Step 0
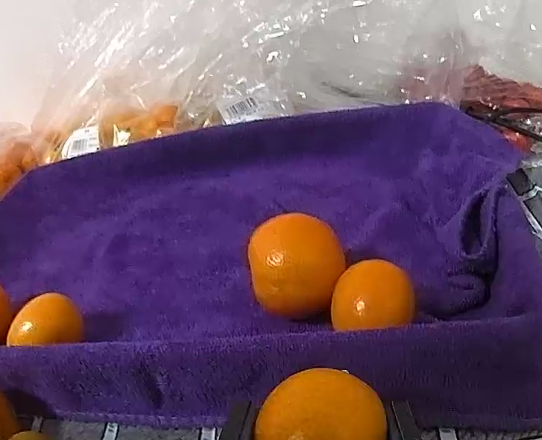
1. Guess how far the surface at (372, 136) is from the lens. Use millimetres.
295mm
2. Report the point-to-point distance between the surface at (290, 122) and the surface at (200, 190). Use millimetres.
75mm
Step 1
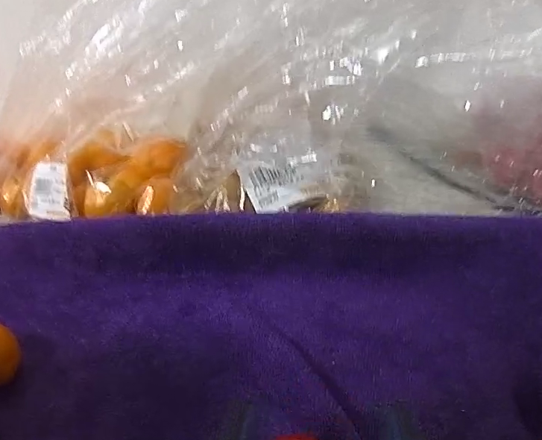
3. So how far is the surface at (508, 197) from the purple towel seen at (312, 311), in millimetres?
114mm
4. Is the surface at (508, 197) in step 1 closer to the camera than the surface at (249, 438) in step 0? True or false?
False
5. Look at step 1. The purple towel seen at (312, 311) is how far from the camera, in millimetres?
194mm
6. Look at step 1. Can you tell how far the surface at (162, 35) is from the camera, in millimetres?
264mm
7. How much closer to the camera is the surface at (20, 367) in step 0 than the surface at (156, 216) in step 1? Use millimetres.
58mm
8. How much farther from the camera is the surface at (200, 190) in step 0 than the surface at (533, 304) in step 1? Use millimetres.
142mm
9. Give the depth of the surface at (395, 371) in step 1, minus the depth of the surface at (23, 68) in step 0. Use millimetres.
-294mm
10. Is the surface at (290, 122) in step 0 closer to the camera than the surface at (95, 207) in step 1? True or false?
False
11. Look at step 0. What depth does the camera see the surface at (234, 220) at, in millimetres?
267mm
